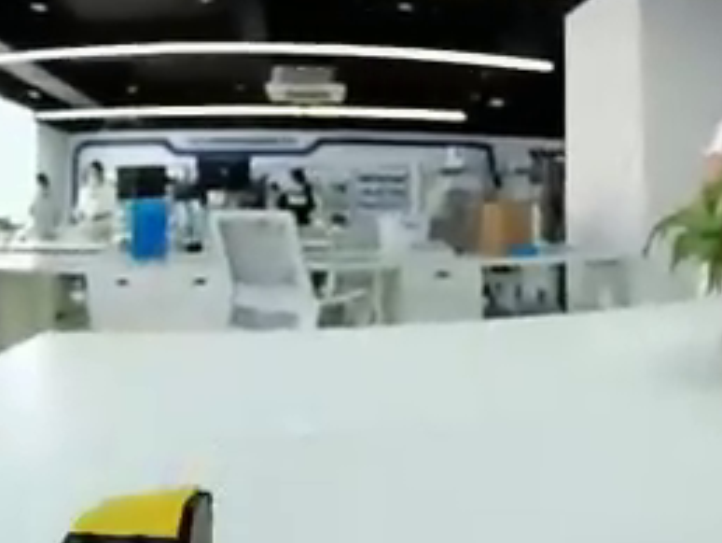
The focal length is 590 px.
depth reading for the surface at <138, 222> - 3.1 m
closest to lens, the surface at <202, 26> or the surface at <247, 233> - the surface at <247, 233>
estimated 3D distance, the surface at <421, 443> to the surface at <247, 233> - 1.6 m
